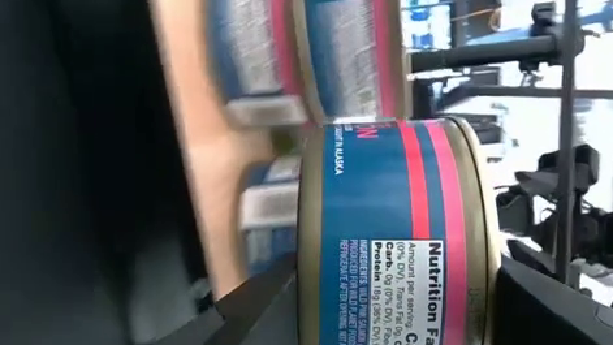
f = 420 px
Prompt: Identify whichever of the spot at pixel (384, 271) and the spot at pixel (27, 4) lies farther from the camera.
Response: the spot at pixel (27, 4)

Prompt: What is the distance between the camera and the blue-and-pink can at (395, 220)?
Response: about 90 millimetres

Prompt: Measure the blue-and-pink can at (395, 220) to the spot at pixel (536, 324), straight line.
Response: about 34 millimetres

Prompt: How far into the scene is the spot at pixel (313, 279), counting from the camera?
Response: about 91 millimetres

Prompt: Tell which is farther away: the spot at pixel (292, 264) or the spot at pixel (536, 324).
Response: the spot at pixel (292, 264)

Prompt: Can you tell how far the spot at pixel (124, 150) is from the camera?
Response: about 170 millimetres

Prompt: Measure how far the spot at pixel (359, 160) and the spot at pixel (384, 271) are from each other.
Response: about 27 millimetres

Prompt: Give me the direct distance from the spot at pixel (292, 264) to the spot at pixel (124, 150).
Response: about 106 millimetres

